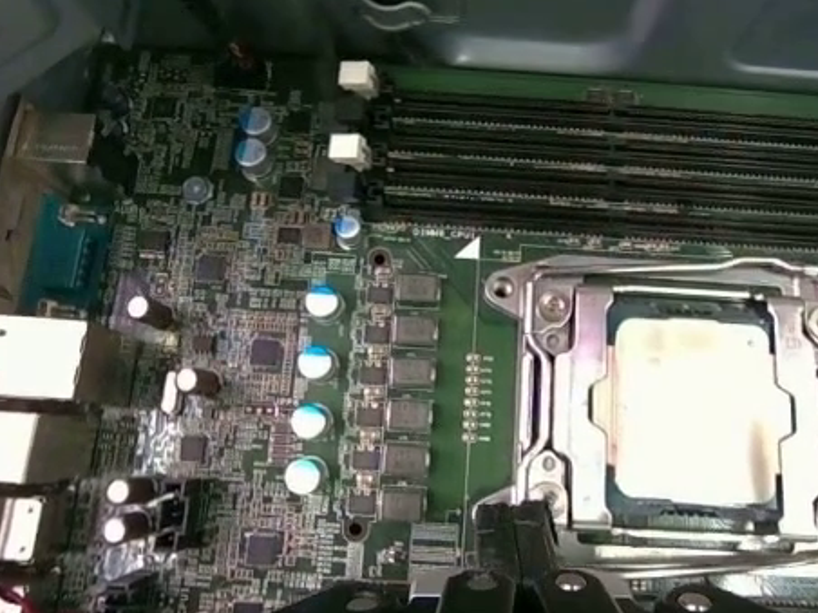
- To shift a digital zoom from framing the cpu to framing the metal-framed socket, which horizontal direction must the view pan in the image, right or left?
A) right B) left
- B
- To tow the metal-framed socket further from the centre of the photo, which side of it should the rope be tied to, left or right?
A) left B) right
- B
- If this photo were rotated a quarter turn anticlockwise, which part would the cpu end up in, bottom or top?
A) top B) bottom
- A
